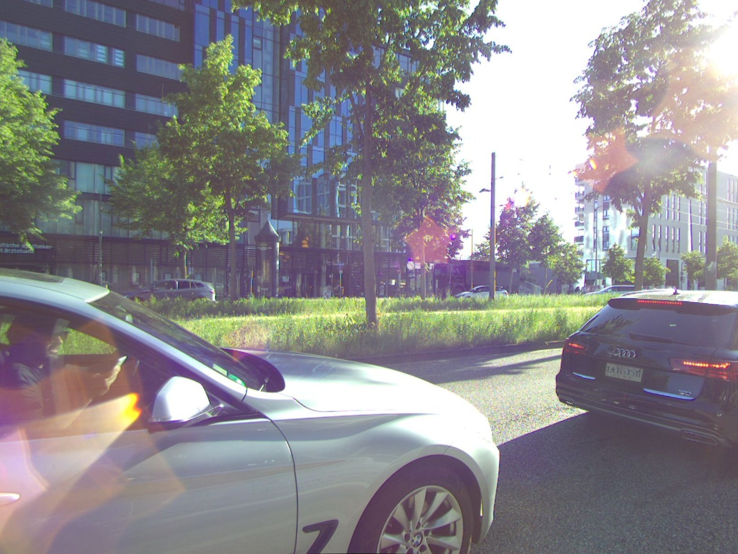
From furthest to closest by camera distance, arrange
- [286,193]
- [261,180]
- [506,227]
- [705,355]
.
[506,227]
[286,193]
[261,180]
[705,355]

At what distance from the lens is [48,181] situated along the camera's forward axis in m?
23.8

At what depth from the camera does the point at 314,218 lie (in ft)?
166

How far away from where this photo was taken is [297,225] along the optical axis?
57.0 meters

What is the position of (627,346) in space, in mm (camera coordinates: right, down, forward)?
(2339, 607, 4143)

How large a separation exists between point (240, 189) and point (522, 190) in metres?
31.7

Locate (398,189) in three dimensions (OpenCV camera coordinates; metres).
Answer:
(1.42, -4.09, 22.27)

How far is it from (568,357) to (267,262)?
26035mm

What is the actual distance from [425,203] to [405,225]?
150cm

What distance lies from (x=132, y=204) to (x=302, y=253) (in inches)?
1069

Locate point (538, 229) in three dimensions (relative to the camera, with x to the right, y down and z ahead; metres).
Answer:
(10.86, -2.95, 29.23)

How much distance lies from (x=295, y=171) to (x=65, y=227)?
36.7 meters

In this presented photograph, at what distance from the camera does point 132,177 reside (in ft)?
86.8

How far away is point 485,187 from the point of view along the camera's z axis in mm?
27277

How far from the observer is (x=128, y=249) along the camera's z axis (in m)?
39.3

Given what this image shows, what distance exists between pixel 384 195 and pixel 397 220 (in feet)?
4.99

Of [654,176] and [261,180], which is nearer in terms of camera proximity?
[654,176]

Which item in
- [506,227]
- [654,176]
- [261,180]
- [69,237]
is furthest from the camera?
[506,227]

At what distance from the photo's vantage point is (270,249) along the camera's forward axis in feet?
96.2

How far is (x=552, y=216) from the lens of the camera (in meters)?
28.4

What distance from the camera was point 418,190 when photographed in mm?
21806

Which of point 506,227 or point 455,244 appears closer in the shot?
point 455,244

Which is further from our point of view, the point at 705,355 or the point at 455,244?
the point at 455,244
